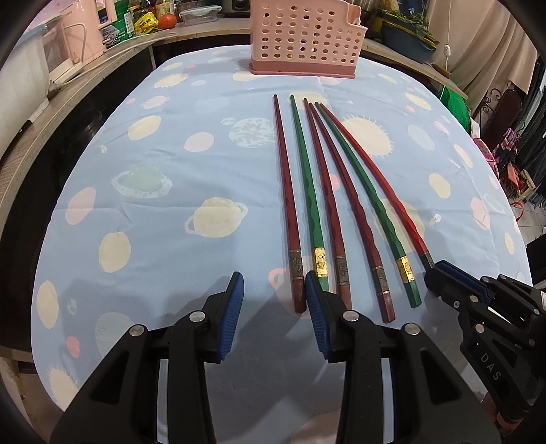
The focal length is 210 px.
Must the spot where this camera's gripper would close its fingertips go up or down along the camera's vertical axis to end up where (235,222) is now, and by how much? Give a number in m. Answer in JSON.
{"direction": "up", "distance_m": 0.034}

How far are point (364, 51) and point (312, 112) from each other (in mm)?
467

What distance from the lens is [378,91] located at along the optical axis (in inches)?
10.62

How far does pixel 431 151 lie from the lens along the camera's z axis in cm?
20.2

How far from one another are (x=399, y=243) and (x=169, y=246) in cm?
16.9

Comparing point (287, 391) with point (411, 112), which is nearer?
point (287, 391)

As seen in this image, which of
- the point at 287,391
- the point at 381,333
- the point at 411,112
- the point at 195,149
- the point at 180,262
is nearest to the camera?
the point at 381,333

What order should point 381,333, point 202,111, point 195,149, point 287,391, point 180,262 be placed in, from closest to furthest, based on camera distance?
point 381,333
point 287,391
point 180,262
point 195,149
point 202,111

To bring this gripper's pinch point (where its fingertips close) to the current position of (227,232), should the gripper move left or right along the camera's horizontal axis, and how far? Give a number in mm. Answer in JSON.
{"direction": "left", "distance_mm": 31}

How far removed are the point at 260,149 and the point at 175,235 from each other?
104 mm

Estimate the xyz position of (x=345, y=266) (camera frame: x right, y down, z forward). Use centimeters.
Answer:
(4.8, 3.0, 13.1)

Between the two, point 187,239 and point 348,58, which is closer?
point 187,239

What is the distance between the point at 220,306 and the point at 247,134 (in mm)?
161

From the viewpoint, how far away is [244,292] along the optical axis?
123mm

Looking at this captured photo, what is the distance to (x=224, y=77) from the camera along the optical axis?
0.259m

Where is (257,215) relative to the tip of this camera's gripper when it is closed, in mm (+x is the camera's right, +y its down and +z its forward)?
(-11, -39, 18)

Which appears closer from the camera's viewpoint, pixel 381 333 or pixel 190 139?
pixel 381 333

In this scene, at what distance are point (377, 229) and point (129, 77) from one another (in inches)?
24.95

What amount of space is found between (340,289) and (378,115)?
230 millimetres

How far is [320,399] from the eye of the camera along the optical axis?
0.299 ft

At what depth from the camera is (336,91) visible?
0.811 feet

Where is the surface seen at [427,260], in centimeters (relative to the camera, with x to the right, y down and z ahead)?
(12.5, 3.1, 13.5)

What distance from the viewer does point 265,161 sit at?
0.570 feet

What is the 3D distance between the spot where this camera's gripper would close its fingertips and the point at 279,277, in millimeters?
4

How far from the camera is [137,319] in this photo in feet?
0.351

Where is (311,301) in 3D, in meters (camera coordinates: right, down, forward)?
(0.020, 0.041, 0.102)

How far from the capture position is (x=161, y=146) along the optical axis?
0.593 ft
